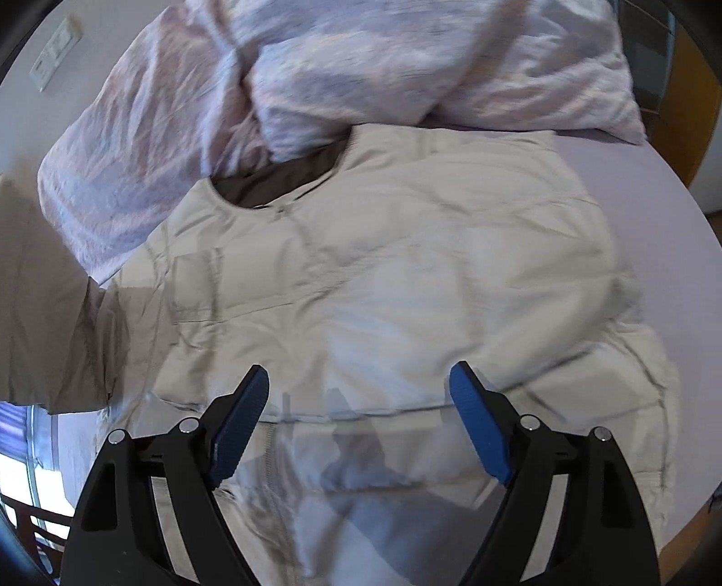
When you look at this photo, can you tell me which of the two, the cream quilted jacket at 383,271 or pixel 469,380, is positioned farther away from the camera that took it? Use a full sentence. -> Out of the cream quilted jacket at 383,271 and pixel 469,380, the one further from the camera is the cream quilted jacket at 383,271.
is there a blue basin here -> no
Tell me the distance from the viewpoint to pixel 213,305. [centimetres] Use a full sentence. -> The camera is separated from pixel 213,305 by 19.3 centimetres.
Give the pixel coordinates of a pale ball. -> No pale ball in view, so I can't say.
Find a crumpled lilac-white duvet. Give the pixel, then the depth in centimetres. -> 361,67, 20.6 centimetres
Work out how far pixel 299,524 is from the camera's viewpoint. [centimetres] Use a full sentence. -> From where the picture was taken, pixel 299,524 is about 11.8 centimetres away.
